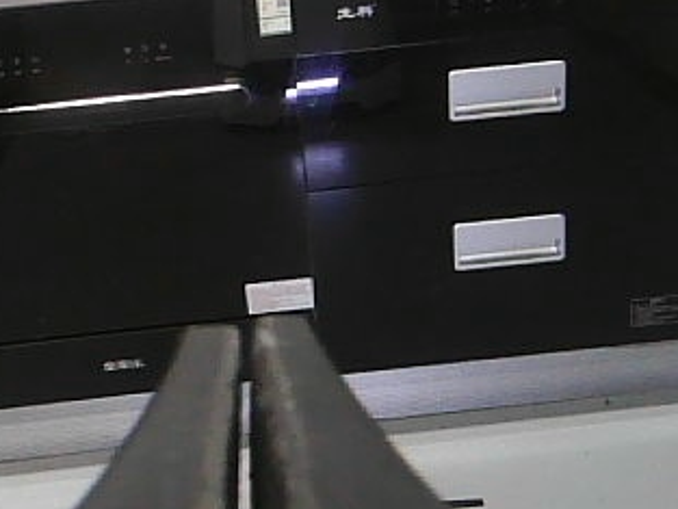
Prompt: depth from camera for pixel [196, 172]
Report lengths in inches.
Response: ~58.4 in

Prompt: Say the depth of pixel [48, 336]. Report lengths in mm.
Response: ~1575 mm

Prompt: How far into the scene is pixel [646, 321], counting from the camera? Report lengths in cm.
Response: ~167.9 cm

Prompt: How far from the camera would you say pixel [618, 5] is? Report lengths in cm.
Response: ~148.6 cm

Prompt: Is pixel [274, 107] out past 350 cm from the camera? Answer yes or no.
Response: no

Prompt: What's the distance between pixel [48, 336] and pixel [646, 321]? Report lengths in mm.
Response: ~888 mm

